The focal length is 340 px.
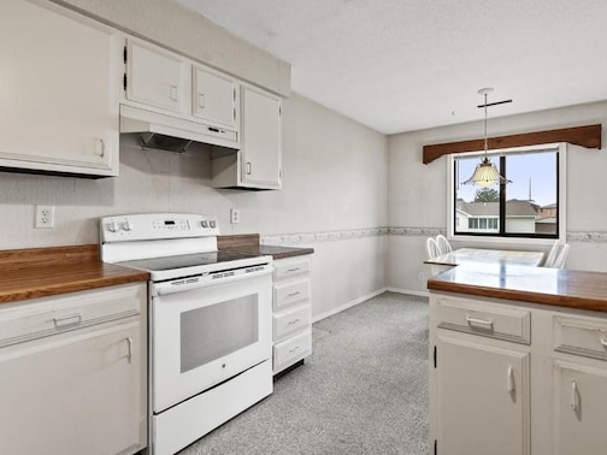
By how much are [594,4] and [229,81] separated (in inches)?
92.3

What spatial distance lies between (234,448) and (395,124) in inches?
164

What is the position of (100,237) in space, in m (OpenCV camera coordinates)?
(-1.17, 0.06, 2.10)

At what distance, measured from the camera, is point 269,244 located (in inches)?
126

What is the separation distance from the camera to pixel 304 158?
146 inches

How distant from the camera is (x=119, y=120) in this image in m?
1.94

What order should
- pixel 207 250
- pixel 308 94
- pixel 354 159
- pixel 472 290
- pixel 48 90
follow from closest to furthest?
pixel 472 290 → pixel 48 90 → pixel 207 250 → pixel 308 94 → pixel 354 159

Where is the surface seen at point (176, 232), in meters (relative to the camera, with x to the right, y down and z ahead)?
(-0.85, 0.03, 2.40)

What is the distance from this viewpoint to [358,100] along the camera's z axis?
12.2 feet

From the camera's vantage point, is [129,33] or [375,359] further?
[375,359]

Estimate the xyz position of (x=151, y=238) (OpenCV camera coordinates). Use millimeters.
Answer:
(-953, 69, 2256)

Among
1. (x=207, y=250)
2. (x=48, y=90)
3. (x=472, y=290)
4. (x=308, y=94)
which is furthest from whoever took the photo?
(x=308, y=94)

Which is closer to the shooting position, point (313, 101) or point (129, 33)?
point (129, 33)

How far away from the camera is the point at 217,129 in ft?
7.74

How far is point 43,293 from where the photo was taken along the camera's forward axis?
4.68ft

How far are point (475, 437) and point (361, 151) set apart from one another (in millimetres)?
3884

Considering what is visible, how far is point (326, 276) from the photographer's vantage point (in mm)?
4030

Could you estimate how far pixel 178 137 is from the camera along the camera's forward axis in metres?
2.15

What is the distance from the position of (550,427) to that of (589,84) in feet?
11.3

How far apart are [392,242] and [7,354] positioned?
4592 millimetres

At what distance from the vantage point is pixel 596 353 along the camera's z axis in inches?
41.3

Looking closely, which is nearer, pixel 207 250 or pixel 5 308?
pixel 5 308

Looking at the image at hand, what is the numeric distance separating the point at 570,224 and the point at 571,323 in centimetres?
346
